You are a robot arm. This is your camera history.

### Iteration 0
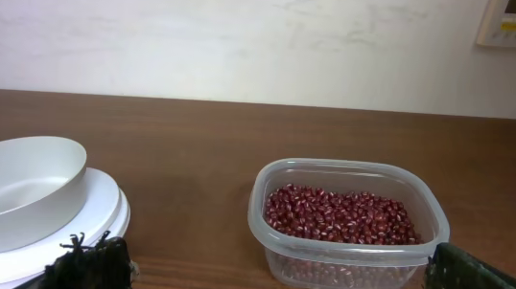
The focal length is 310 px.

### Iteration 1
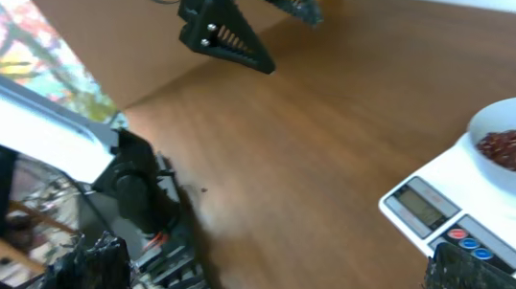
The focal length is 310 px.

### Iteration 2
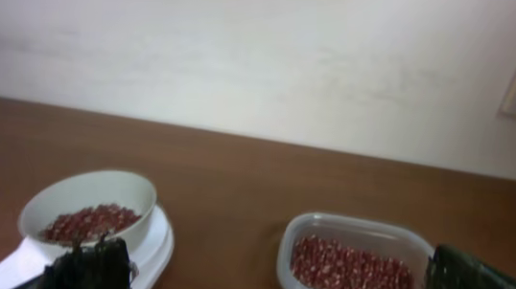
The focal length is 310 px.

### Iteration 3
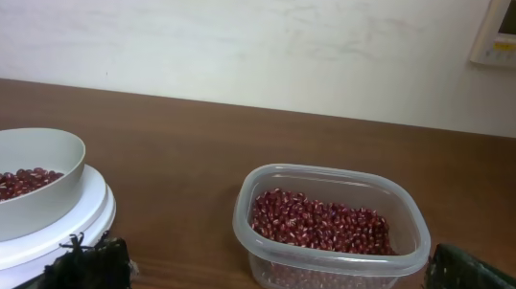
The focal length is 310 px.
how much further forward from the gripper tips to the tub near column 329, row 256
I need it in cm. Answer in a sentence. Moving straight along its axis, the tool tip reaches the level of the tub near column 329, row 256 after 10 cm.
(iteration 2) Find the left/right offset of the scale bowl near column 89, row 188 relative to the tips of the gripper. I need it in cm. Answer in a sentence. The side offset from the fingertips to the scale bowl near column 89, row 188 works out to 23 cm left.
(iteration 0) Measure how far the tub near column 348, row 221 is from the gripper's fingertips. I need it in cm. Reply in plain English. Distance from the fingertips to the tub near column 348, row 221: 20 cm.
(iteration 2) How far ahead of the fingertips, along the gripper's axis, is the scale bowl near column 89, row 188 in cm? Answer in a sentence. For the fingertips to be even with the scale bowl near column 89, row 188, the arm must advance 23 cm.
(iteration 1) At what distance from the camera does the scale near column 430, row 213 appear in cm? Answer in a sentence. Seen from the camera, the scale near column 430, row 213 lies at a depth of 35 cm.
